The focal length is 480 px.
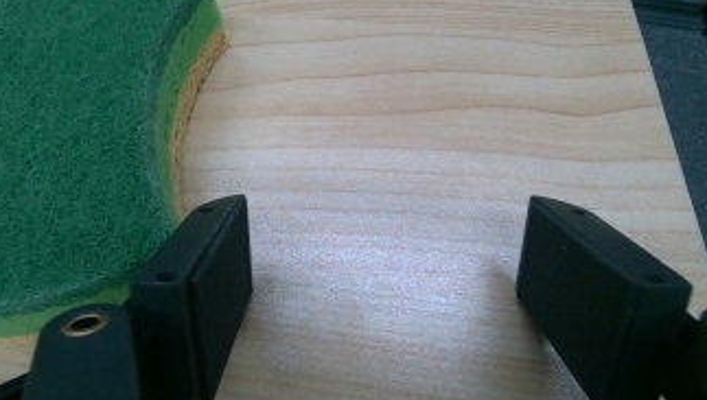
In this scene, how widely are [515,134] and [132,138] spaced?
9.9 cm

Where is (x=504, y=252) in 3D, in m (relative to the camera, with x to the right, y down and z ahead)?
(0.038, 0.013, 0.119)

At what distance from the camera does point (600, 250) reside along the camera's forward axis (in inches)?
2.92

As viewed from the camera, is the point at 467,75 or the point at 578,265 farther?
the point at 467,75

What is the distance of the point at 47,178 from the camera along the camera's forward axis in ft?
0.31

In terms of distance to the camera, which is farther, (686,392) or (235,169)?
(235,169)

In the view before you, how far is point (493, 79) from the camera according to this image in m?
0.14

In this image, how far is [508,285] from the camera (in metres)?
0.12

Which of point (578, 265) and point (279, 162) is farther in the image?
point (279, 162)

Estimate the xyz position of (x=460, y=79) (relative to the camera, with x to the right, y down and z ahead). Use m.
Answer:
(0.032, -0.036, 0.144)

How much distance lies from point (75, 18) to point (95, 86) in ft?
0.07

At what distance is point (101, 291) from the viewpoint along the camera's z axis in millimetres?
86

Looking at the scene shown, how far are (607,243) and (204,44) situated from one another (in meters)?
0.11

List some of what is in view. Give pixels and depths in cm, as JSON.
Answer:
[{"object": "sponge", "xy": [16, 138], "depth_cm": 9.7}]

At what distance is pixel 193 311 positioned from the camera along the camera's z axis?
0.217 feet

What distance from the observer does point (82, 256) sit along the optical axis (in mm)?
87

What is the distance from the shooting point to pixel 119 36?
0.11m

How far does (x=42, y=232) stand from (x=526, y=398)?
0.343 ft
